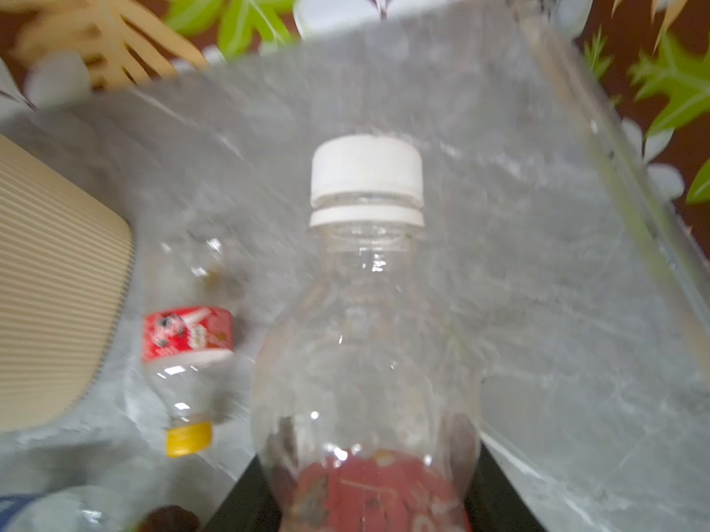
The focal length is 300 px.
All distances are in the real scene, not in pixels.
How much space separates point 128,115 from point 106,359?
0.282 metres

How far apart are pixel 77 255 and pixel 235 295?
0.416 ft

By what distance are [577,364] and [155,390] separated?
0.352 m

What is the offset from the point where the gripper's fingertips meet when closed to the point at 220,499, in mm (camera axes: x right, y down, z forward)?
(-108, 121, 145)

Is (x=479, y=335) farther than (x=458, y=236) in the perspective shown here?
No

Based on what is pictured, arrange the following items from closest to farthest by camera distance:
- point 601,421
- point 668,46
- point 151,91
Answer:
1. point 601,421
2. point 668,46
3. point 151,91

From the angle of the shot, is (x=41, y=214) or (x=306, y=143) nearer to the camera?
(x=41, y=214)

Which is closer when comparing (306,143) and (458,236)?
(458,236)

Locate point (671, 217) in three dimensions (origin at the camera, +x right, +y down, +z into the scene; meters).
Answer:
(0.320, -0.047, 0.286)

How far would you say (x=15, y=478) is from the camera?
0.267 meters

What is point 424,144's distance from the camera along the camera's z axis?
12.29 inches

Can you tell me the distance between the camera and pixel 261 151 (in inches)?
13.39

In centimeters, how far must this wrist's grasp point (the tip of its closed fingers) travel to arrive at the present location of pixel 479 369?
17.7

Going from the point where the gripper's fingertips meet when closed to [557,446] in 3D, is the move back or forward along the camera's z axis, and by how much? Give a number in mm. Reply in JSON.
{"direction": "forward", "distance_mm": 121}

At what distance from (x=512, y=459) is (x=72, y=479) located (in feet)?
1.163

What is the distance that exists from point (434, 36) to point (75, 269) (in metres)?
0.434

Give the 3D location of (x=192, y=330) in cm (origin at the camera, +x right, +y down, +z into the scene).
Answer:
(-11.9, 4.5, 22.6)

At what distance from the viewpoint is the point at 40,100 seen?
0.422m

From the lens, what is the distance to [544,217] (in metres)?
0.270

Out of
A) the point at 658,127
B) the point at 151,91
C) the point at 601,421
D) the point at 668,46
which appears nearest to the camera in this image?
the point at 601,421

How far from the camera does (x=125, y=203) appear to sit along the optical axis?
1.125ft

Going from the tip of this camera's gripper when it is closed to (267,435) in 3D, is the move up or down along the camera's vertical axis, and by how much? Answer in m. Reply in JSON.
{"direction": "up", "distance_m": 0.017}

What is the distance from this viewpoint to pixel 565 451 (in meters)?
0.214

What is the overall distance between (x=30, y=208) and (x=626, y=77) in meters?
0.573

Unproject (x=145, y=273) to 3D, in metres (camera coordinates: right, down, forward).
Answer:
(-0.210, 0.007, 0.311)

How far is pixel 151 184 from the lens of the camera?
0.346 metres

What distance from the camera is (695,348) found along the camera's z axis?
222mm
